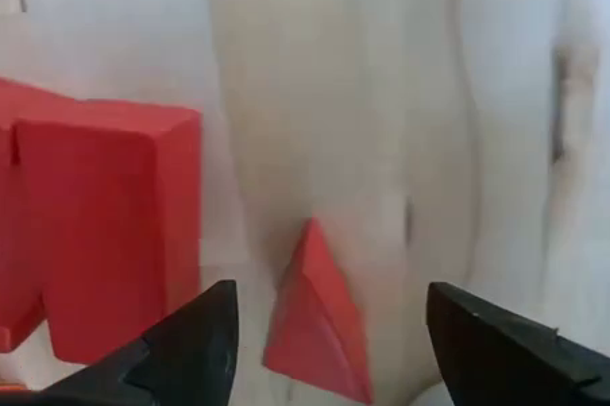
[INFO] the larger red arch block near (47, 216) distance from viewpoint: 94 millimeters
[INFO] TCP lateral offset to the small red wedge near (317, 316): 5 millimeters left
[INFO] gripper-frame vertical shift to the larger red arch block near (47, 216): 25 millimeters up
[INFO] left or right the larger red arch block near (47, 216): Left
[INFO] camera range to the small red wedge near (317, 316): 109 millimeters
